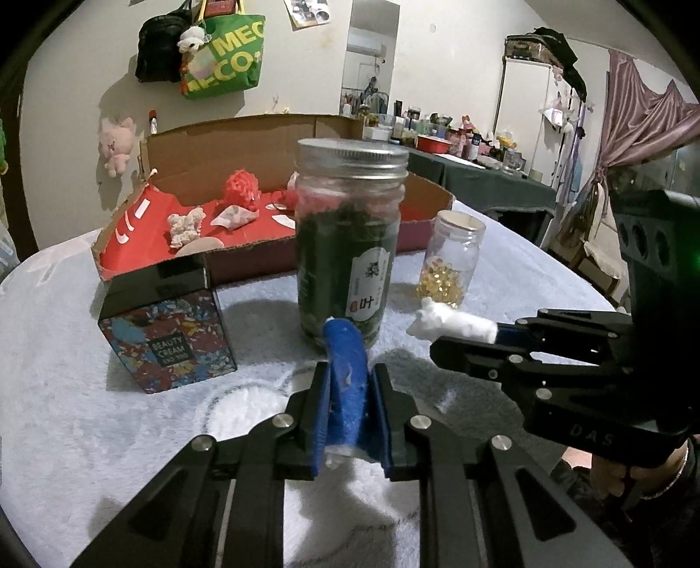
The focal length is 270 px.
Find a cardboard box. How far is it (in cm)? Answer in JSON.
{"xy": [193, 158], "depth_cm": 32.0}
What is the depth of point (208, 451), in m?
0.061
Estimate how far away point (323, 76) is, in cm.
95.0
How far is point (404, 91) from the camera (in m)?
1.154
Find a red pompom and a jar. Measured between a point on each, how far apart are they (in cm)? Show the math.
Red pompom: pixel (241, 190), depth: about 30.2 cm
Jar: pixel (348, 182), depth: about 10.5 cm
Offset across the image: about 16.8 cm
Depth offset = 30.2 - 10.5 = 19.7 cm
Straight-line distance = sqrt(offset across the image^2 + depth offset^2) = sqrt(16.8^2 + 19.7^2) = 25.9 cm
